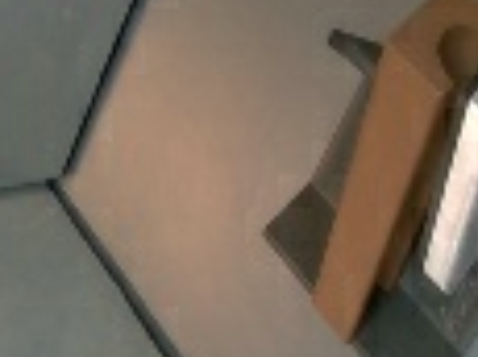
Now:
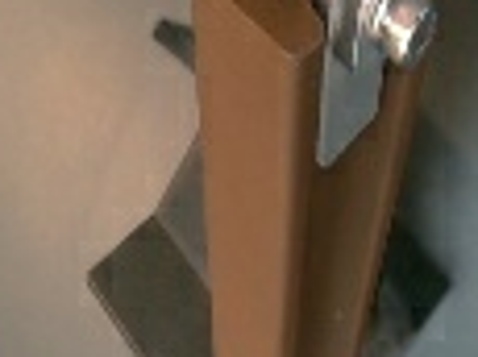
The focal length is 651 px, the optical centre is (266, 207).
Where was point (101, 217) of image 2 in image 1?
[264, 189]
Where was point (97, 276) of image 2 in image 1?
[272, 229]
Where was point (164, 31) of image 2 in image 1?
[335, 38]
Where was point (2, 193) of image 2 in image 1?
[179, 177]
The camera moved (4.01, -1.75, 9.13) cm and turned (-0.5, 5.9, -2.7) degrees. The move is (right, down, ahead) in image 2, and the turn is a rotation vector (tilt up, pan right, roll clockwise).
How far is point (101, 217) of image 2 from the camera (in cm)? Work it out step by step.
In image 1: (264, 189)
Lens distortion: small
Without the rotation = (264, 189) rotated by (0.5, -5.9, 2.7) degrees = (198, 182)
Shift in x = 198 − 101 = 97 px
Pixels from centre = 198 − 266 = -68 px
Depth = (focal length × move right − pixels from centre × move ahead) / shift = (651 × 4.01 − (-68) × 9.13) / 97 = (2610.51 − (-620.84)) / 97 = 3231.35 / 97 = 33.3 cm
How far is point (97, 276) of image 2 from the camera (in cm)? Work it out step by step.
In image 1: (272, 229)
Lens distortion: small, but non-square pixels can throw off triangulation
Estimated depth ≈ 29.5 cm
